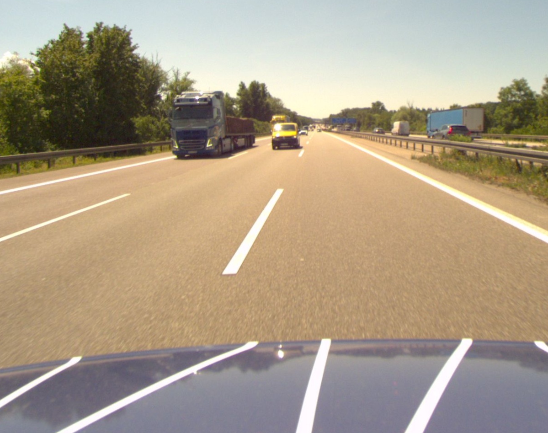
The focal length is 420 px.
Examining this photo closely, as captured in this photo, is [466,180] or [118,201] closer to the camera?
[118,201]

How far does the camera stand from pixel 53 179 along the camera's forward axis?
16732 millimetres

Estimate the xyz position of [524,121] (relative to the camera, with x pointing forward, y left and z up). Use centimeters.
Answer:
(5783, -3832, 1403)

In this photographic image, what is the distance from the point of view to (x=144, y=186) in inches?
522

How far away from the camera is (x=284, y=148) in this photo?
101ft

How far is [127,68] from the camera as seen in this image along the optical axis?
102ft

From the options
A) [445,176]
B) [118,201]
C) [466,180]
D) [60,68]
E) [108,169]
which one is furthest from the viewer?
[60,68]

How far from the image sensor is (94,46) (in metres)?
29.7

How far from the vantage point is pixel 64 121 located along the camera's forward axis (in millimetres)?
28107

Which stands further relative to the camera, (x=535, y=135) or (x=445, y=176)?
(x=535, y=135)

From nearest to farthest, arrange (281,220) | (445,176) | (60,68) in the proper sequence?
(281,220) < (445,176) < (60,68)

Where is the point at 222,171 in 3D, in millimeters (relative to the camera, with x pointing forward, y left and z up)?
(16824, 1931, 1861)

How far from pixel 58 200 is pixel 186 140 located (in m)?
12.8

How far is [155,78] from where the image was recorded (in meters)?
51.7

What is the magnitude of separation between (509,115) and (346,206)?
206 feet

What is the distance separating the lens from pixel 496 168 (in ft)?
37.2

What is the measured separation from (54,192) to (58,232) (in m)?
5.71

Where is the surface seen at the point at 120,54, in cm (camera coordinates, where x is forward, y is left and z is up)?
(3073, 1126, 1204)

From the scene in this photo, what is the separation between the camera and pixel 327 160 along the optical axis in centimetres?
1944

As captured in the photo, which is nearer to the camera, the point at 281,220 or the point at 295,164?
the point at 281,220

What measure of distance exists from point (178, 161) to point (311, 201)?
15.2 m

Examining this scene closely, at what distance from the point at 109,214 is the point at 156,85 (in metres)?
47.3

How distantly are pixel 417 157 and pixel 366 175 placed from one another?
7930 mm
